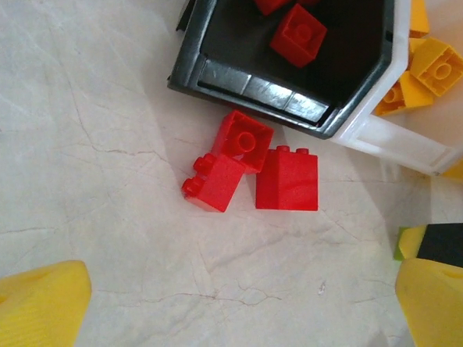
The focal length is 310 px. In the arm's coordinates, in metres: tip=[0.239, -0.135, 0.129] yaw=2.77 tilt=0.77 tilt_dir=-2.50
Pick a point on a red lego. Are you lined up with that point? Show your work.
Red lego: pixel (288, 178)
Going straight down, the gripper lands at: (160, 246)
Gap right in the picture ≈ 0.073 m
Gap up in the picture ≈ 0.042 m
Picture right, in the arm's axes = (cos(yaw), sin(yaw)) = (cos(2.77), sin(2.77)) = (-0.932, 0.363)
Picture up, in the arm's axes = (-sin(yaw), cos(yaw)) = (-0.363, -0.932)
Move = gap right × picture right + gap up × picture up = 0.073 × (-0.932, 0.363) + 0.042 × (-0.363, -0.932) = (-0.083, -0.013) m
Goal = tip + move = (0.239, -0.135) + (-0.083, -0.013) = (0.156, -0.148) m
Length of the move = √((-0.083)² + (-0.013)²) = 0.084 m
Lined up (within 0.02 m)? 0.084 ≥ 0.02, so no
